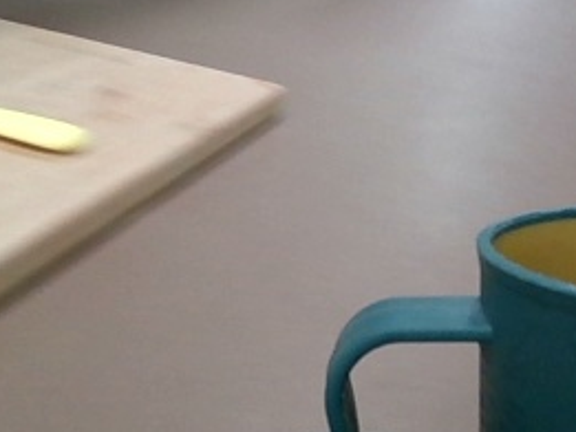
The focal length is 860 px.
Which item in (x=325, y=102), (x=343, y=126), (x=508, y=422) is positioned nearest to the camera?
(x=508, y=422)

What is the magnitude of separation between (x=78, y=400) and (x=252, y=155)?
0.684 feet

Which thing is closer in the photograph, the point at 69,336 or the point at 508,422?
the point at 508,422

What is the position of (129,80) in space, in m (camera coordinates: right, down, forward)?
(-0.083, -0.073, 0.465)

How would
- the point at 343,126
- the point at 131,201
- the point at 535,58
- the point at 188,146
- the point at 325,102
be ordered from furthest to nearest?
the point at 535,58, the point at 325,102, the point at 343,126, the point at 188,146, the point at 131,201

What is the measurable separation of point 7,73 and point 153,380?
0.801 ft

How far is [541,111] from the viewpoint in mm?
589

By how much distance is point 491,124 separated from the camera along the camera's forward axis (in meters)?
0.543

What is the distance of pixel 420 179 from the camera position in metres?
0.435

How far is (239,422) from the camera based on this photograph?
0.248 m

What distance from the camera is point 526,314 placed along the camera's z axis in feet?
0.362

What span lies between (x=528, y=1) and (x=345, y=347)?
1.021 meters

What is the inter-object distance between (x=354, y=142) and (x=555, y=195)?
11.4 cm

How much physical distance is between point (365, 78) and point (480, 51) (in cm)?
18.2

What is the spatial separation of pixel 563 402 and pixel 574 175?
1.284 ft

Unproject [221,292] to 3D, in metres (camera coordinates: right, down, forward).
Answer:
(-0.022, 0.026, 0.311)

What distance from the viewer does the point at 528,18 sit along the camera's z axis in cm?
93.6

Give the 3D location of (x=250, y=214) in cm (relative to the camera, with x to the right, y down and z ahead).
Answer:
(-1.5, -0.1, 37.5)

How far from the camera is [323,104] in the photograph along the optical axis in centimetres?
52.9

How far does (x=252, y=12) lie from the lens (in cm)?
75.3

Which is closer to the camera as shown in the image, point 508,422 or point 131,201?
point 508,422

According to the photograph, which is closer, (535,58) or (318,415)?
(318,415)

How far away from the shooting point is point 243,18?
0.721 metres
